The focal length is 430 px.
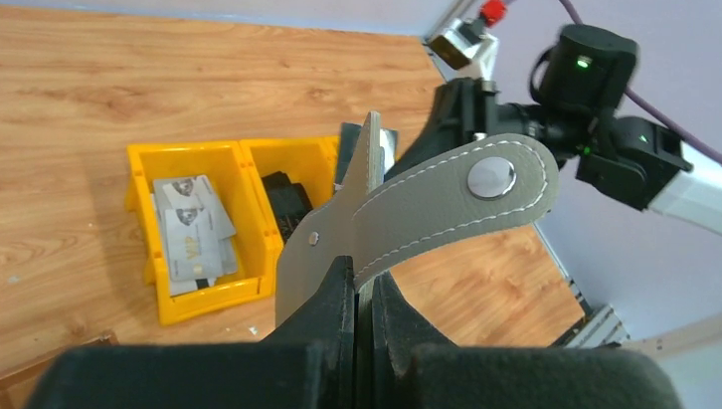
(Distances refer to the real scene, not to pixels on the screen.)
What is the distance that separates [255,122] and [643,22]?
69.0 centimetres

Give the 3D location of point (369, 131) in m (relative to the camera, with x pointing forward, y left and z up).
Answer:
(0.141, -0.003, 0.024)

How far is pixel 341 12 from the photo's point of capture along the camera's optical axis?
2.740 feet

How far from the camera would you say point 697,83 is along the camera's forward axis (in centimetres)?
70.5

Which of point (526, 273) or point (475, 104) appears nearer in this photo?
point (475, 104)

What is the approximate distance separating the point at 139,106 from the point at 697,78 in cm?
86.3

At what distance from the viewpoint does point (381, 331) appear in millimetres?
84

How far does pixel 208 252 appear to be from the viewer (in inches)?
19.08

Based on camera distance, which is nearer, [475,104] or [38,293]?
[475,104]

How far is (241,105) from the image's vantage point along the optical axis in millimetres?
640

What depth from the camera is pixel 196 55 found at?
0.645 metres

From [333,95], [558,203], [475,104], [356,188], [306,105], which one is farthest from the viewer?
[558,203]

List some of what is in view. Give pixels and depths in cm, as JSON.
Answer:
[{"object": "card holder", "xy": [437, 201], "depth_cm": 9.3}, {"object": "round metal snap", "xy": [490, 177], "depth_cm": 8.8}]

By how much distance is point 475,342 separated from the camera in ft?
2.137

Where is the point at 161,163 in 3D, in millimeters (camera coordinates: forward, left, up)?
(476, 219, 45)

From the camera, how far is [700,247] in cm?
75.2

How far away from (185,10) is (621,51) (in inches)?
23.56

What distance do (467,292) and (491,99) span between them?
40.3cm
